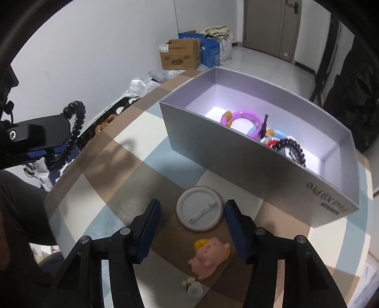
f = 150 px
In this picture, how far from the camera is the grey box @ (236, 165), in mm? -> 112 millimeters.
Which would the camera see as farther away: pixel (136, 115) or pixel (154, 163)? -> Pixel (136, 115).
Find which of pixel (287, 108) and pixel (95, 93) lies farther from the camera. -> Pixel (95, 93).
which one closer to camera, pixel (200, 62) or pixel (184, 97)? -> Pixel (184, 97).
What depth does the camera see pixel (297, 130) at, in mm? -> 140 millimeters.
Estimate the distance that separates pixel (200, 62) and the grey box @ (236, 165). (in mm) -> 1169 millimeters.
